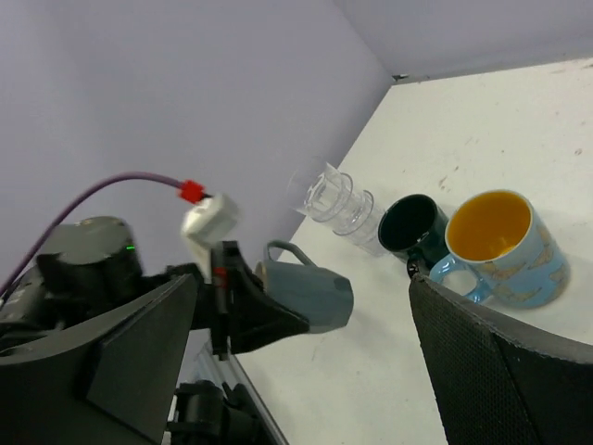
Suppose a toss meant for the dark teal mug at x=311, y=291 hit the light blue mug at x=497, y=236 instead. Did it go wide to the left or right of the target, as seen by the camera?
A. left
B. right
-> B
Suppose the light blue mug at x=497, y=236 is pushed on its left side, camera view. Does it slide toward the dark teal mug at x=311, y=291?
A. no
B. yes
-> A
